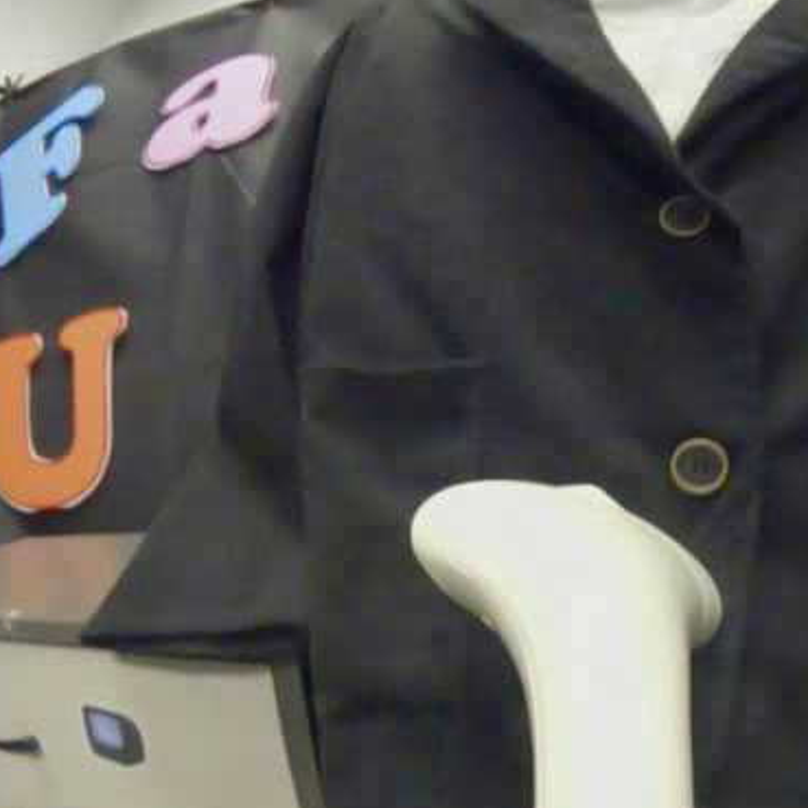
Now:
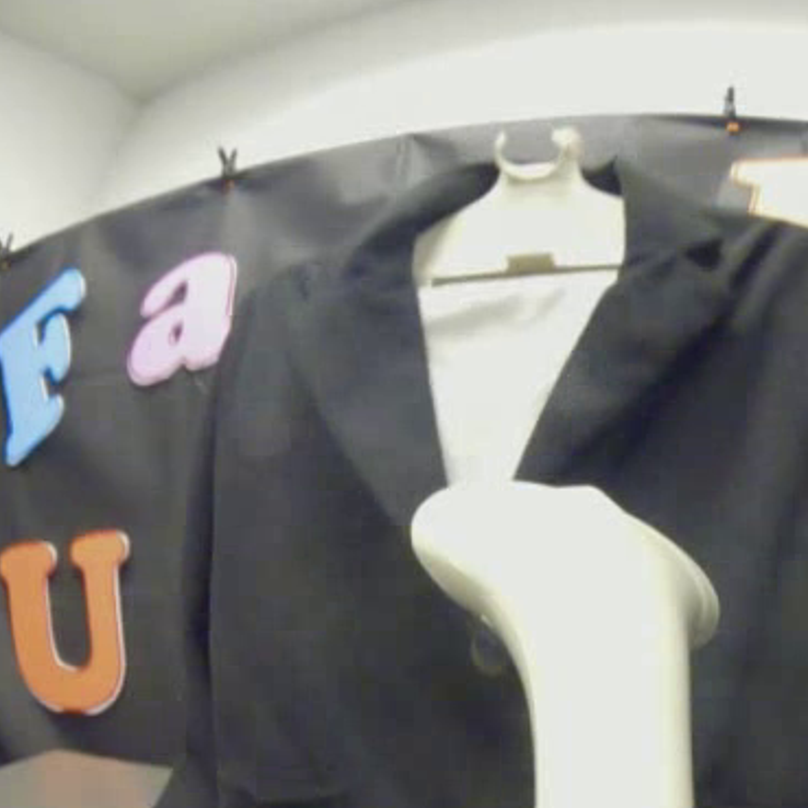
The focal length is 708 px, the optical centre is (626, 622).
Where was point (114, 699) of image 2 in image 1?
[94, 487]
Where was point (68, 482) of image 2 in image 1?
[63, 270]
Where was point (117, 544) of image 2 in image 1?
[113, 319]
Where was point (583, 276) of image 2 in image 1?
out of view
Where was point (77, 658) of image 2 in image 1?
[55, 448]
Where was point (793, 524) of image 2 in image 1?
out of view
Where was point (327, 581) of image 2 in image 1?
[492, 163]
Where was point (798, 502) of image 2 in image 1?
out of view
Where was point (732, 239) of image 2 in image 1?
out of view
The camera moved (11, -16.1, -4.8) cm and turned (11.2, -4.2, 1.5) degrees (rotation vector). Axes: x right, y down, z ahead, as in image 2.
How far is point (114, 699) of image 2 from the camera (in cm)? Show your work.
Same point in image 1: (94, 487)
Lens distortion: too large to triangulate
Depth by eye: about 85.6 cm
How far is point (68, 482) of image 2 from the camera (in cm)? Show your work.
Same point in image 1: (63, 270)
Lens distortion: too large to triangulate
Depth by eye: about 81.6 cm
